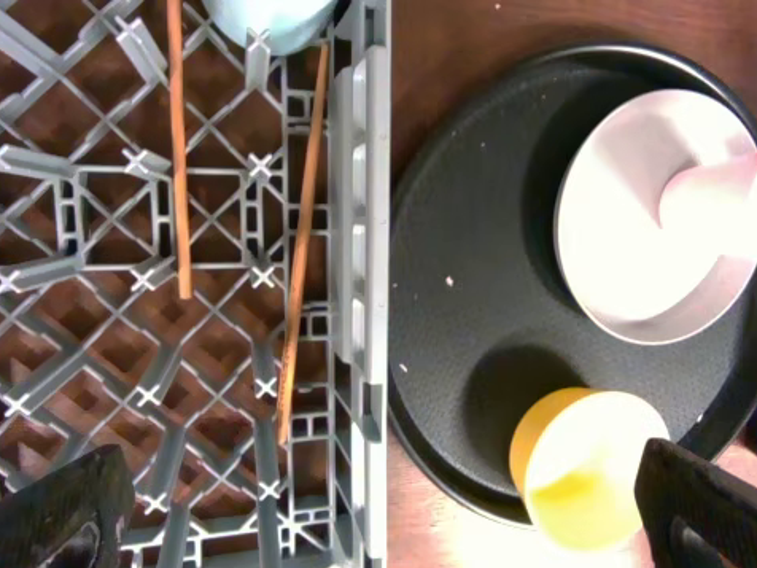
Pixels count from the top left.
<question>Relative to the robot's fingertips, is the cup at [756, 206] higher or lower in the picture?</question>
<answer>higher</answer>
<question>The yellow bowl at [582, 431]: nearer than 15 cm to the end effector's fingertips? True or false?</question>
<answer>false</answer>
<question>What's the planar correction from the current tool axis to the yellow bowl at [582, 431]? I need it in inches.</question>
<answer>right by 5.8 in; down by 7.8 in</answer>
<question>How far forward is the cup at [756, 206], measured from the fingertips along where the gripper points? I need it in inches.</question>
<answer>~9.1 in</answer>
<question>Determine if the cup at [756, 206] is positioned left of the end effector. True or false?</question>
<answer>false</answer>
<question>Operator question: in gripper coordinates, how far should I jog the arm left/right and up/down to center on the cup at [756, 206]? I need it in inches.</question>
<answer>right by 8.9 in; down by 0.8 in</answer>
